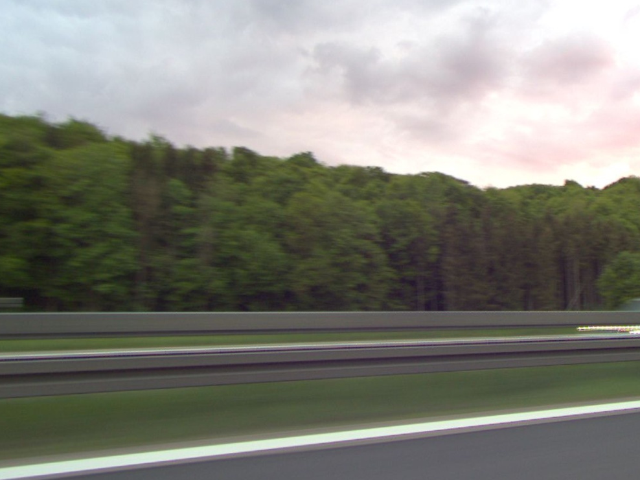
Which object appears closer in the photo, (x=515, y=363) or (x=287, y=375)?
(x=287, y=375)

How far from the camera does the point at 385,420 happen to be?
718 centimetres

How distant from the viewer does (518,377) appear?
934cm

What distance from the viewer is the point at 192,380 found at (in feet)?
21.7

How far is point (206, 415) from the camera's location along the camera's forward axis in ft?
23.2

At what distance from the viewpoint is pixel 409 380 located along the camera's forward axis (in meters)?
7.54

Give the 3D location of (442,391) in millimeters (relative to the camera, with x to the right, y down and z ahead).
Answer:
(1599, 1892, 8093)

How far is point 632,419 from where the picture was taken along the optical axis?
23.2ft

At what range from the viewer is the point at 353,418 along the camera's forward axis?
7250mm

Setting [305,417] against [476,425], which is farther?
[305,417]

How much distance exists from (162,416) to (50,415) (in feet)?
3.56

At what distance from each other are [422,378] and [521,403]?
1566 millimetres

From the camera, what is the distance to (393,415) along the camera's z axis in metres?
7.50

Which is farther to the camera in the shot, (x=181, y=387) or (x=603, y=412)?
(x=603, y=412)

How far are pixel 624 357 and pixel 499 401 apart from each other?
2327 millimetres

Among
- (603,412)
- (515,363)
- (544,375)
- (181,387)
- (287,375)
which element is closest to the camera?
(181,387)

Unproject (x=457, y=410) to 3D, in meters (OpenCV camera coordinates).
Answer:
(1.73, 2.05, 7.76)

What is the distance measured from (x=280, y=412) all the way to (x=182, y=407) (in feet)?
4.10

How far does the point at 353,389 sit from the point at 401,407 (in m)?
0.70

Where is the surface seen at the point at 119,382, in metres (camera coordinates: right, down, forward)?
(-1.87, 1.31, 6.35)

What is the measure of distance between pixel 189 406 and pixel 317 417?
55.0 inches

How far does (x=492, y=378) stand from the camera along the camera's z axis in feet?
29.3

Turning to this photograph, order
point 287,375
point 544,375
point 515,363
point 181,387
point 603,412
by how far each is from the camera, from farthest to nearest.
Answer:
1. point 544,375
2. point 515,363
3. point 603,412
4. point 287,375
5. point 181,387
